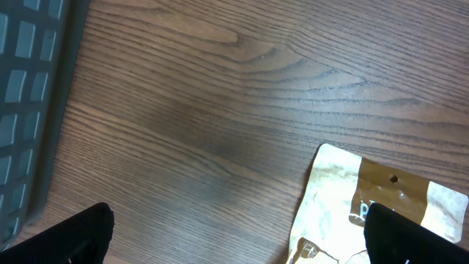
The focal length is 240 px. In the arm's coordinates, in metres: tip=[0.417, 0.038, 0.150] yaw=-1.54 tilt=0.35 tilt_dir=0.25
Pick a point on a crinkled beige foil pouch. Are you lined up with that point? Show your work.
Crinkled beige foil pouch: pixel (352, 182)
Spot straight below the gripper: (247, 148)
Error right in the image: about 0.110 m
Error up in the image: about -0.033 m
Image right, in the arm's axes = (cos(yaw), sin(yaw)) = (cos(-1.54), sin(-1.54)) = (0.031, -1.000)
Image up, in the arm's axes = (-sin(yaw), cos(yaw)) = (1.000, 0.031)
Move = error right * image right + error up * image up = 0.110 * (0.031, -1.000) + (-0.033) * (1.000, 0.031) = (-0.030, -0.111) m
Goal = tip + move = (0.417, 0.038) + (-0.030, -0.111) = (0.387, -0.073) m
Distance to move = sqrt((-0.030)^2 + (-0.111)^2) = 0.115 m
Lined up (within 0.02 m)? 0.115 >= 0.02, so no
